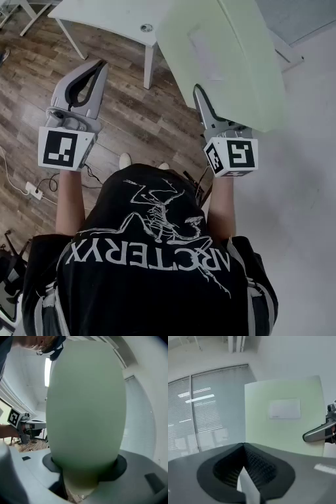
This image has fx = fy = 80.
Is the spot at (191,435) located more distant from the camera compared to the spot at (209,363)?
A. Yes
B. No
B
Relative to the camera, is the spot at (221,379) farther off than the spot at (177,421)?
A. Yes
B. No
A
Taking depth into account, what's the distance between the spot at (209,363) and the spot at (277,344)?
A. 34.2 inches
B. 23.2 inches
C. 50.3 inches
C
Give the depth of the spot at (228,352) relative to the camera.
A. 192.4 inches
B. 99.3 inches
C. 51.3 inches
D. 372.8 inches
C
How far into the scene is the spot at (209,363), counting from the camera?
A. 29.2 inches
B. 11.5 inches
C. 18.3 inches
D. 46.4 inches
D
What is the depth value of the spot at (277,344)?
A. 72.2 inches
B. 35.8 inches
B
